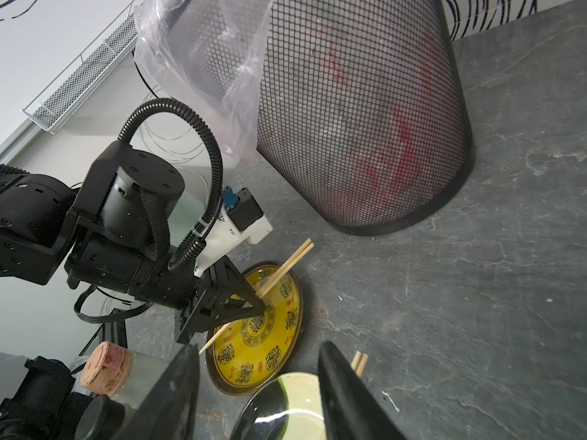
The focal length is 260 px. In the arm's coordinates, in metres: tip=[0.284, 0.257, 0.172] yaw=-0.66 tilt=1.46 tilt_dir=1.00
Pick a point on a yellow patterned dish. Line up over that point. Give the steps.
Yellow patterned dish: pixel (250, 352)
Spot straight below the gripper: below the picture
Gap right in the picture ≈ -0.141 m
Gap up in the picture ≈ 0.111 m
Picture right, in the arm's axes = (cos(yaw), sin(yaw)) = (cos(-0.66), sin(-0.66)) = (0.790, -0.613)
Picture up, in the arm's axes = (-sin(yaw), cos(yaw)) = (0.613, 0.790)
Move = gap right · picture right + gap up · picture up = -0.141 · (0.790, -0.613) + 0.111 · (0.613, 0.790) = (-0.043, 0.174) m
New position = tip + move = (0.284, 0.257) + (-0.043, 0.174) = (0.241, 0.431) m
Length of the move = √((-0.043)² + 0.174²) = 0.179 m
Lined up before the move (within 0.02 m)? 0.179 ≥ 0.02, so no
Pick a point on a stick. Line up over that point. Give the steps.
Stick: pixel (276, 277)
Spot straight below the gripper: below the picture
Gap right in the picture ≈ -0.083 m
Gap up in the picture ≈ 0.170 m
Picture right, in the arm's axes = (cos(yaw), sin(yaw)) = (cos(-0.66), sin(-0.66)) = (0.790, -0.613)
Picture up, in the arm's axes = (-sin(yaw), cos(yaw)) = (0.613, 0.790)
Move = gap right · picture right + gap up · picture up = -0.083 · (0.790, -0.613) + 0.170 · (0.613, 0.790) = (0.039, 0.185) m
New position = tip + move = (0.284, 0.257) + (0.039, 0.185) = (0.323, 0.442) m
Length of the move = √(0.039² + 0.185²) = 0.189 m
Lined up before the move (within 0.02 m)? 0.189 ≥ 0.02, so no
